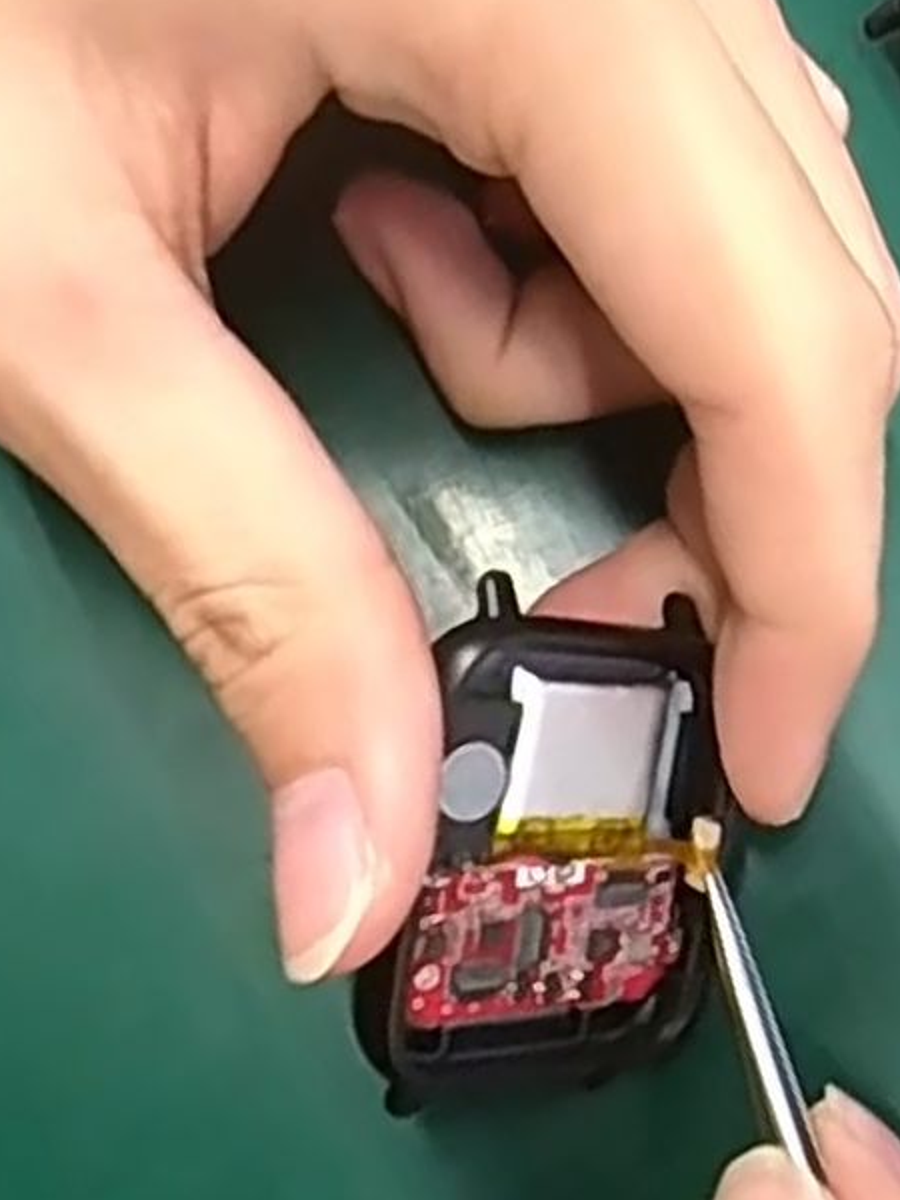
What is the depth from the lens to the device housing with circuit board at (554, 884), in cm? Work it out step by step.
Edges: (486, 572), (414, 1115)
True span across the line of sight ~ 5.3 cm
Apparent span = sqrt((486 - 414)**2 + (1115 - 572)**2) = 548 px
Focal length ~ 1460 px
Distance from the camera = focal length * true span / apparent span = 1460 * 5.3 / 548 = 14.1 cm
